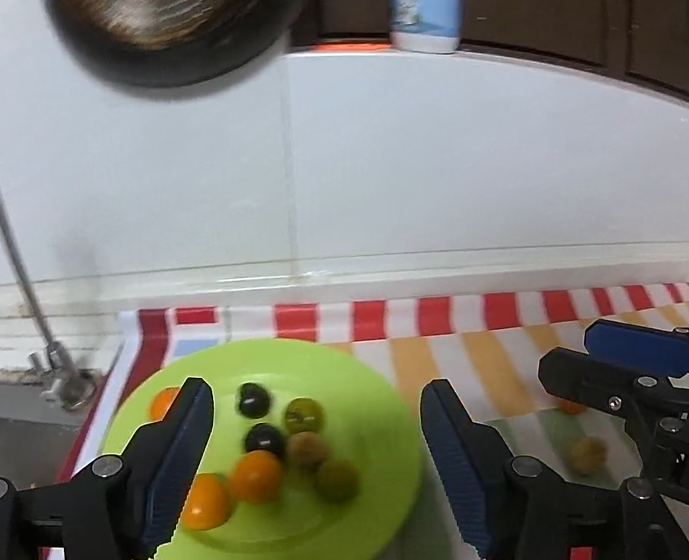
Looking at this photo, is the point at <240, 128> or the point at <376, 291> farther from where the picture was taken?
Given the point at <240, 128> and the point at <376, 291>, the farther one from the lens is the point at <376, 291>.
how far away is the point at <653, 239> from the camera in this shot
The distance between the lens and the point at <653, 239> is 0.433 meters.
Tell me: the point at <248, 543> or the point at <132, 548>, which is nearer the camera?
Looking at the point at <248, 543> and the point at <132, 548>, what sits nearer the lens is the point at <132, 548>.
